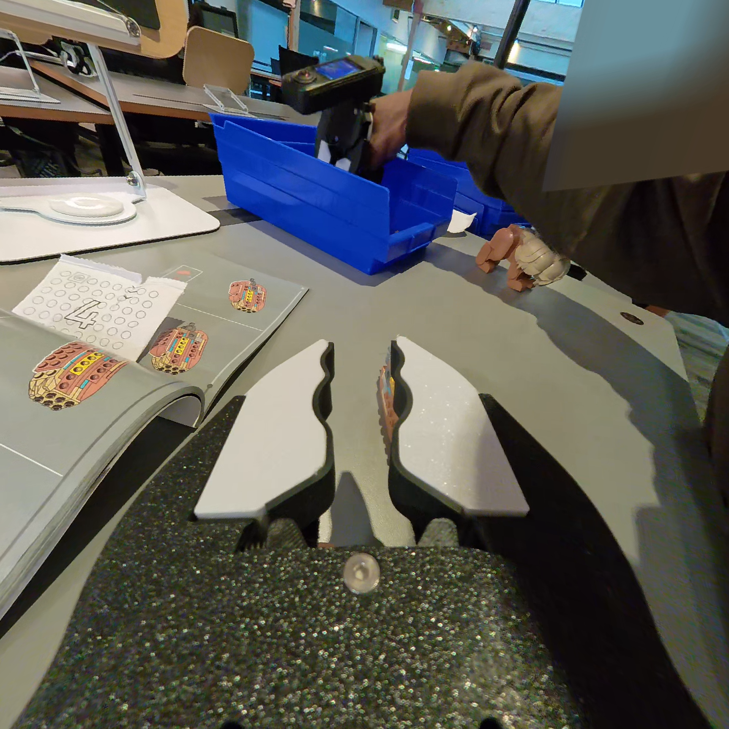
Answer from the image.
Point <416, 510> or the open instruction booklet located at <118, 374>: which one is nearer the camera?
point <416, 510>
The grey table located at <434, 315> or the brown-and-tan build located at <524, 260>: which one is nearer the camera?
the grey table
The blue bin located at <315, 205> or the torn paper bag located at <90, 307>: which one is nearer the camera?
the torn paper bag
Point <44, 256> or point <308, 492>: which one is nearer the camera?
point <308, 492>
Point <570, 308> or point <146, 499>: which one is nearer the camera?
point <146, 499>
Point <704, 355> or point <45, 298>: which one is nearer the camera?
point <45, 298>
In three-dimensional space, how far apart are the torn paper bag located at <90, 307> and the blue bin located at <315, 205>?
25.9 cm
